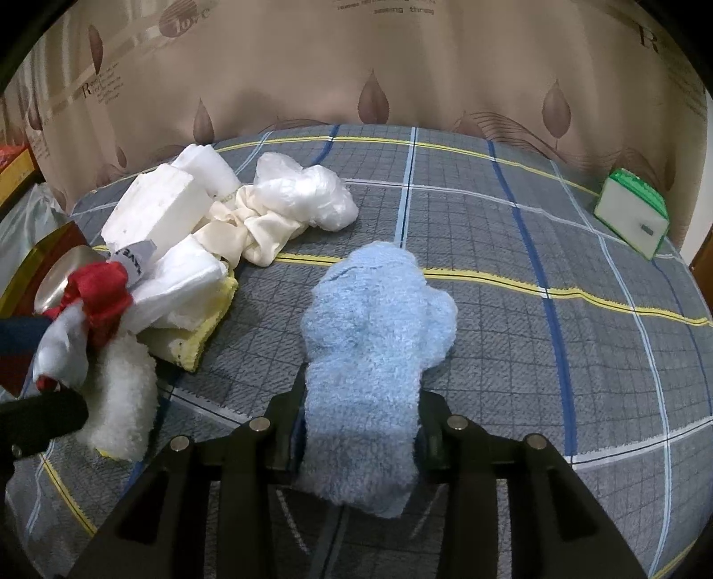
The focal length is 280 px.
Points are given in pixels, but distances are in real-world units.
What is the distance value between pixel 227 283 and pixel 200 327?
3.1 centimetres

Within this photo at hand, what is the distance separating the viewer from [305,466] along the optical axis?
0.230 ft

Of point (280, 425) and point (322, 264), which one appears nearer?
point (280, 425)

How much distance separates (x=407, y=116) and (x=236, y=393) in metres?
0.370

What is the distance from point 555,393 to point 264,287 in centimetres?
17.7

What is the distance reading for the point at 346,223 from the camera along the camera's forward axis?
0.607 ft

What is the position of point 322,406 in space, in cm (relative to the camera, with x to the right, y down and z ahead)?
(-1.0, 3.3, 8.1)

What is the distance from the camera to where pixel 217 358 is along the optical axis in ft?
0.436

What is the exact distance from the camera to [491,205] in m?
0.214

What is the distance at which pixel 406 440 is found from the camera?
7.2 centimetres

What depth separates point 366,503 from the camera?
2.45 inches

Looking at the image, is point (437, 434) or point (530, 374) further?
point (530, 374)

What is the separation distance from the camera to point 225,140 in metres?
0.359

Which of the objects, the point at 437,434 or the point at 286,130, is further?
the point at 286,130

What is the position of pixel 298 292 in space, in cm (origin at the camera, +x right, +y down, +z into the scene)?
(-3.3, -0.5, 16.0)

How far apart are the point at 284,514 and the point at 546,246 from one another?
0.804 feet

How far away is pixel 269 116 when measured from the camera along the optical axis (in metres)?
0.332
